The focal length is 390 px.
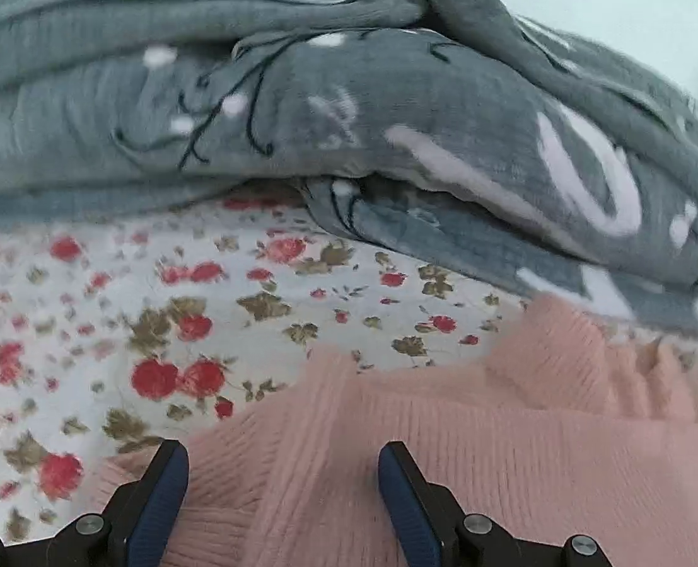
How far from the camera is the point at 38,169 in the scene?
206mm

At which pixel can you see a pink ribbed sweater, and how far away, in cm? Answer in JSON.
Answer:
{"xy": [510, 467], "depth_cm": 11.5}

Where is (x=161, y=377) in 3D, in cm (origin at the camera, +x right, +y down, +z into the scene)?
(-8.0, 3.9, 15.0)

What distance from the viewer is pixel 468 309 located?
21.0 centimetres

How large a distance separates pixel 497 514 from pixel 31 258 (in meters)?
0.305

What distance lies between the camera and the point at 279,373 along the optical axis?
0.162 metres

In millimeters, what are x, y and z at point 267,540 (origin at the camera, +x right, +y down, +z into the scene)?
(-20, 67, 84)

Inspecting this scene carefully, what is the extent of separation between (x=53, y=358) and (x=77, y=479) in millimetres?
71

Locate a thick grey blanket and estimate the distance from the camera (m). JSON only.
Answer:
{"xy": [289, 101], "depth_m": 0.191}

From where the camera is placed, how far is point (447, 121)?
188mm

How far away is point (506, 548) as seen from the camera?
0.202 feet

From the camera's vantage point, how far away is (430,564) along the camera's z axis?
65 millimetres

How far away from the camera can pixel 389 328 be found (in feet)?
0.625

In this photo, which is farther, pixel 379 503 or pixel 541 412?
pixel 541 412

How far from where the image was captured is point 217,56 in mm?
198

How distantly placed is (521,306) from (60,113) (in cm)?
30.9

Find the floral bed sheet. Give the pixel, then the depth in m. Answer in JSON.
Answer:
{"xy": [195, 322], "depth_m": 0.180}

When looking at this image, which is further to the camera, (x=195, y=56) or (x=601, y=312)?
(x=601, y=312)

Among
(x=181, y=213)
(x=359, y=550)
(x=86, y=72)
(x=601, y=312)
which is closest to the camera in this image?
(x=359, y=550)

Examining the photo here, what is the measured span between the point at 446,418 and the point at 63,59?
28.6 centimetres
